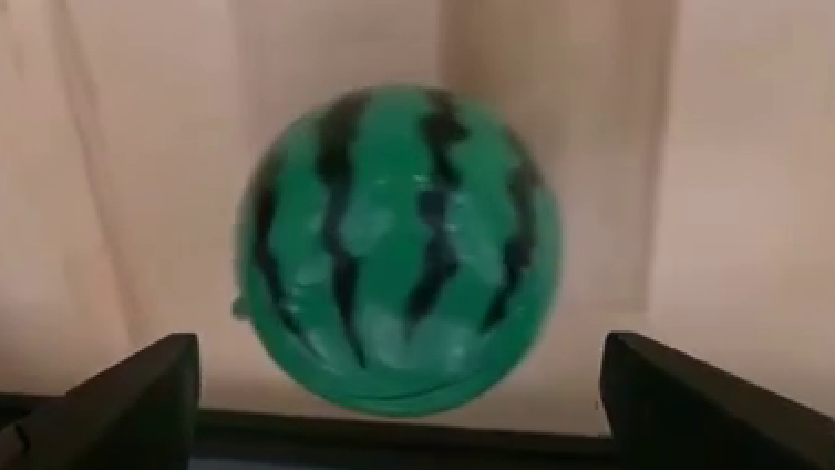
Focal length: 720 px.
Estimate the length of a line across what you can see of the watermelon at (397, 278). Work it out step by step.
True size ≈ 5.4 cm
Edge pixels: (393, 416), (403, 88)
Apparent size = √((403 - 393)² + (416 - 88)²) = 328 px
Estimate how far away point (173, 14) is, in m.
0.154
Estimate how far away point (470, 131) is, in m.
0.116
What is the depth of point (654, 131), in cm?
14.5
